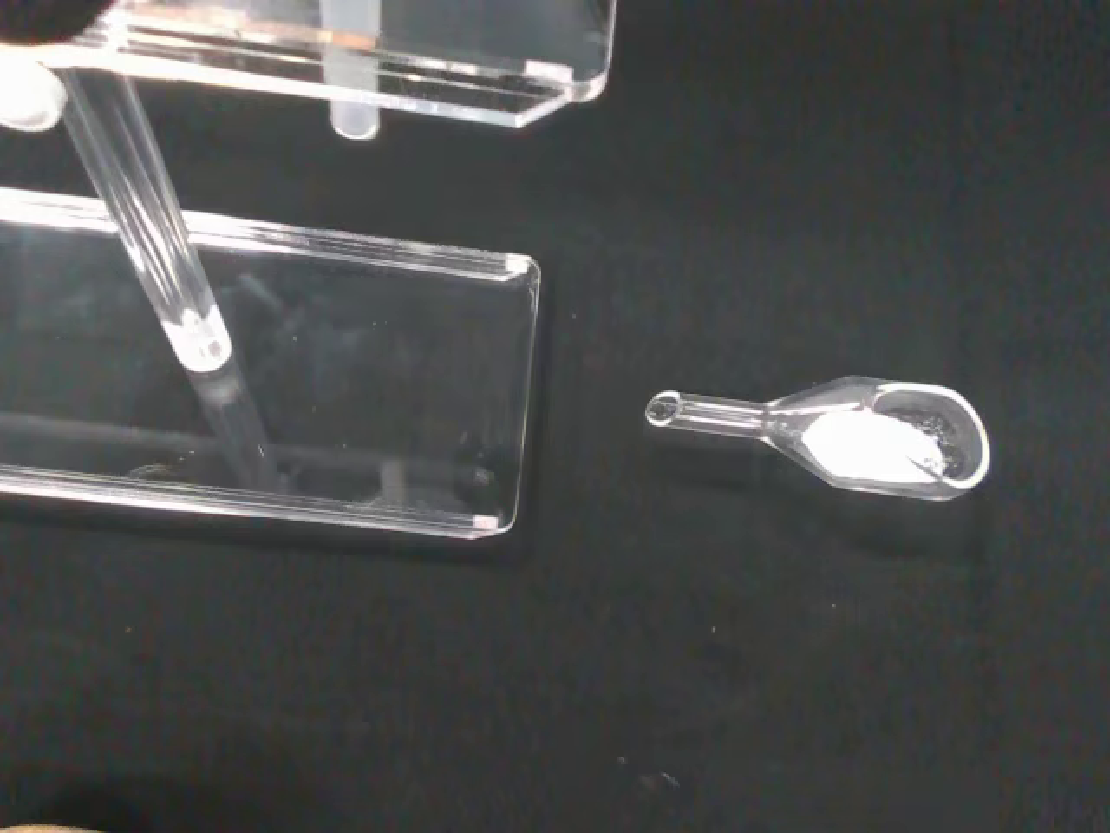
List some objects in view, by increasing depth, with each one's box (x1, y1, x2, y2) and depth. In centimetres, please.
1. glass weighing funnel: [0, 0, 612, 538]; 32.7 cm
2. white powder: [801, 410, 944, 482]; 33.6 cm
3. glass weighing funnel: [645, 377, 990, 500]; 33.8 cm

